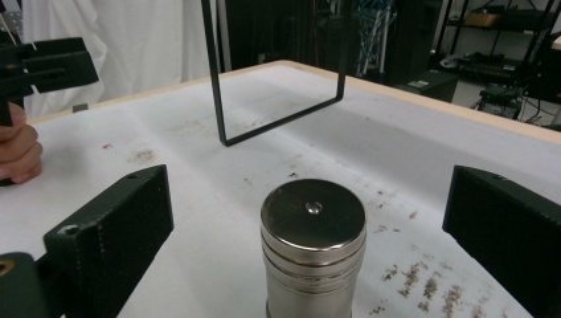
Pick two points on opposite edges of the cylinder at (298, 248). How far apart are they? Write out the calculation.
Physical size ≈ 3.7 cm
Opposite edges: (262, 248), (364, 248)
Size in pixels = 364 − 262 = 102 px
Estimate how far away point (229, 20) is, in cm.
178.6
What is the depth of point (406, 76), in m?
2.20
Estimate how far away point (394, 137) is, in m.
0.32
